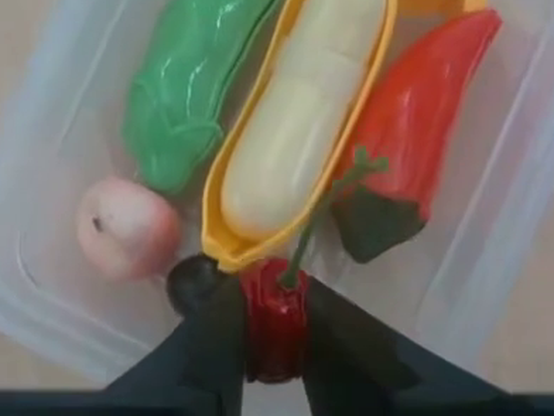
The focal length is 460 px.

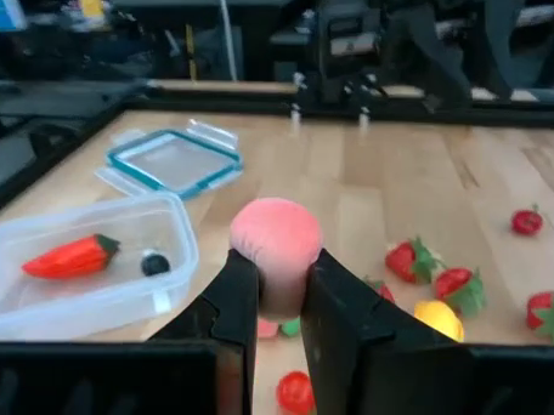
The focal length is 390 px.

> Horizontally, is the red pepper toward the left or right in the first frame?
right
